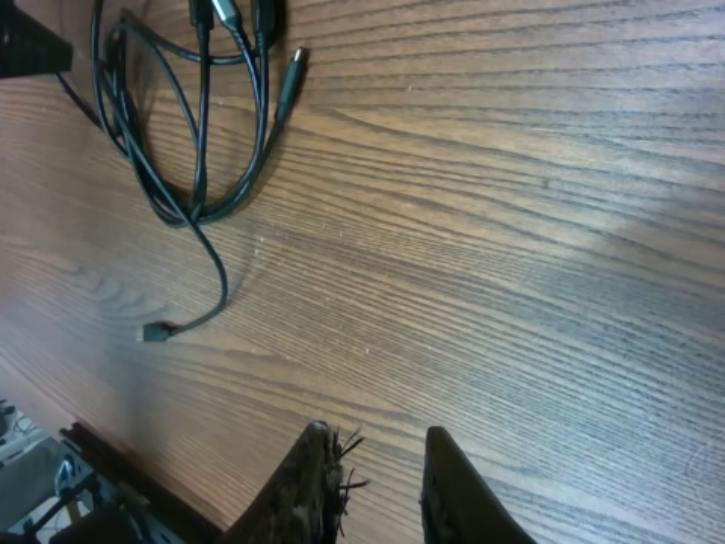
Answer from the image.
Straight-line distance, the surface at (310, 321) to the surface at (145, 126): 19 cm.
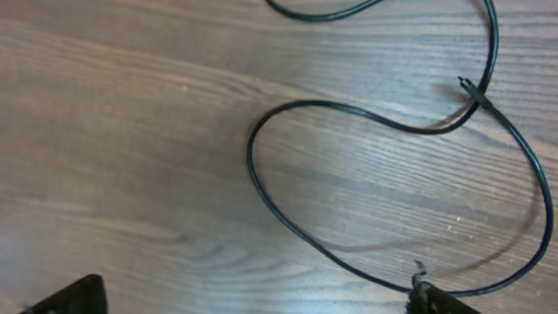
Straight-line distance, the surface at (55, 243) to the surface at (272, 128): 26 cm.
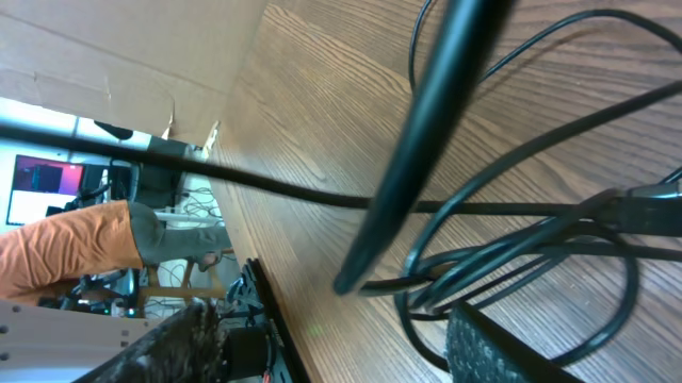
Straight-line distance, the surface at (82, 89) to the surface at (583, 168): 85 cm.
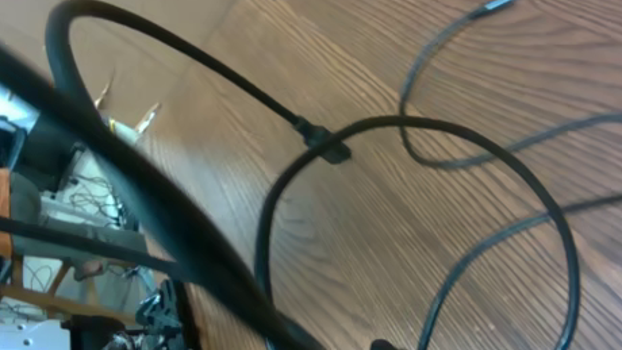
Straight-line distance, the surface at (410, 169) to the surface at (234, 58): 43 cm.
